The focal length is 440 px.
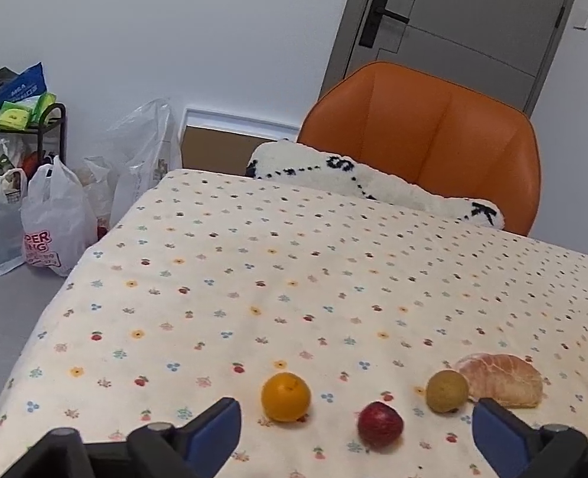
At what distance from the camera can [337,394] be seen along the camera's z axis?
0.238 meters

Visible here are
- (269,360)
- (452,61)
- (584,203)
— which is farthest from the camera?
(452,61)

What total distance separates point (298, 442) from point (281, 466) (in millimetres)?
18

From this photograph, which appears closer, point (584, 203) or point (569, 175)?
point (584, 203)

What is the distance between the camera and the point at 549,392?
27.0cm

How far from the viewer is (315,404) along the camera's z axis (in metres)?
0.228

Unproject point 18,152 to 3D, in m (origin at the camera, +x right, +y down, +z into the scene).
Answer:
(-1.068, -0.365, 1.433)

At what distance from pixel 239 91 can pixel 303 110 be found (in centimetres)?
25.9

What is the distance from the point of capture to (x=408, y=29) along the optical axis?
1.509m

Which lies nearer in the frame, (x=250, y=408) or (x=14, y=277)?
(x=250, y=408)

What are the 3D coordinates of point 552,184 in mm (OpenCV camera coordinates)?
(962, -235, 1457)

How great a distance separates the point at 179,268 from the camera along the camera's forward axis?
319mm

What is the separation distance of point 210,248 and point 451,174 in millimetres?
619

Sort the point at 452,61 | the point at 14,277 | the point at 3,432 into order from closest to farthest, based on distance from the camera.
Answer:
the point at 3,432, the point at 14,277, the point at 452,61

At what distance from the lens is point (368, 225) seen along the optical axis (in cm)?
45.8

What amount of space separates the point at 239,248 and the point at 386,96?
0.605m

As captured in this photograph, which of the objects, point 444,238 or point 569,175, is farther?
point 569,175

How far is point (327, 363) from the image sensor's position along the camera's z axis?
260 millimetres

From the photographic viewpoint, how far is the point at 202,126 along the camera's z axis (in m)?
1.592

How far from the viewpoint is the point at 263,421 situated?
21.2cm

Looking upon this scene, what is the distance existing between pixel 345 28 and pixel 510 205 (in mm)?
1075

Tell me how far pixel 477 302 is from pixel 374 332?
12.7 cm

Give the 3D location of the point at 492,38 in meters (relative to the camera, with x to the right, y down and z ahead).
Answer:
(0.754, -0.839, 1.514)
